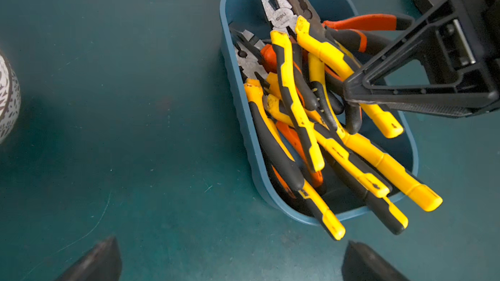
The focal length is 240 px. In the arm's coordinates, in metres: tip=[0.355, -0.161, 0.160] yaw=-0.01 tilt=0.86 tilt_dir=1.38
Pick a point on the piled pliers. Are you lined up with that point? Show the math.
Piled pliers: pixel (333, 142)
Where the gripper would land if lowered straight down: (201, 235)
Gap right in the image ≈ 0.105 m
Gap up in the image ≈ 0.071 m
Image right, in the arm's axes = (cos(yaw), sin(yaw)) = (cos(-0.01), sin(-0.01)) = (1.000, -0.010)
Image up, in the arm's axes = (-sin(yaw), cos(yaw)) = (0.010, 1.000)
Move = gap right × image right + gap up × image up = 0.105 × (1.000, -0.010) + 0.071 × (0.010, 1.000) = (0.106, 0.070) m
Target = tip + move = (0.355, -0.161) + (0.106, 0.070) = (0.461, -0.091) m
Distance to move = √(0.106² + 0.070²) = 0.127 m
Lined up (within 0.02 m)? 0.127 ≥ 0.02, so no
